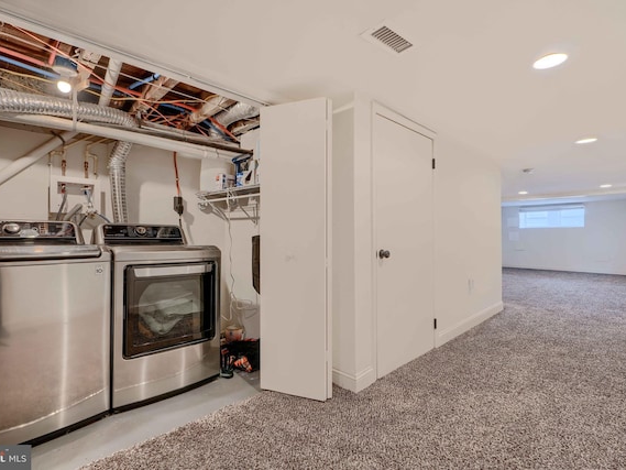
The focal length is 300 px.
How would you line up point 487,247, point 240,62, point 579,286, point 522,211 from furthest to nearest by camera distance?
point 522,211 > point 579,286 > point 487,247 > point 240,62

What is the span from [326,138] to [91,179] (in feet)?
6.68

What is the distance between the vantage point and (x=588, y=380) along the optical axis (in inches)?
89.0

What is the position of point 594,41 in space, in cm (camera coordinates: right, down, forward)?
(143, -99, 157)

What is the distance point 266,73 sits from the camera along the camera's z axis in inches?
73.3

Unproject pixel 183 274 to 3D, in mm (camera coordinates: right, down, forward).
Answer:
(-918, 279, 2112)

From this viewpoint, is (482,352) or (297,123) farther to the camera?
(482,352)

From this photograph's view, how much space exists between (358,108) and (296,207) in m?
0.81

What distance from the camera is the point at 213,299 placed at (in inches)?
89.9

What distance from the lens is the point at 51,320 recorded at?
1.57 metres

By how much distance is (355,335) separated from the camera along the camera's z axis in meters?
2.08

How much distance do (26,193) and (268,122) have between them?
192 centimetres

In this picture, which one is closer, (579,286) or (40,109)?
(40,109)

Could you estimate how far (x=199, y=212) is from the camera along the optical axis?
314 centimetres

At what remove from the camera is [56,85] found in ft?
6.75

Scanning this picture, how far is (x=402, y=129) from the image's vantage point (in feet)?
8.22

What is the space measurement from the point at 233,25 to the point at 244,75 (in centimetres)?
44

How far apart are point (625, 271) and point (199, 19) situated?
10671 millimetres

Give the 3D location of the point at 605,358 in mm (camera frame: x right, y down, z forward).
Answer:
(2520, 1062, 2657)

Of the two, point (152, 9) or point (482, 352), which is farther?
point (482, 352)

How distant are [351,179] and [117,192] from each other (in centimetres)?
196

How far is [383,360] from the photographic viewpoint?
2303mm

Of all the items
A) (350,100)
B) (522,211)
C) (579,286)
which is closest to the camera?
(350,100)
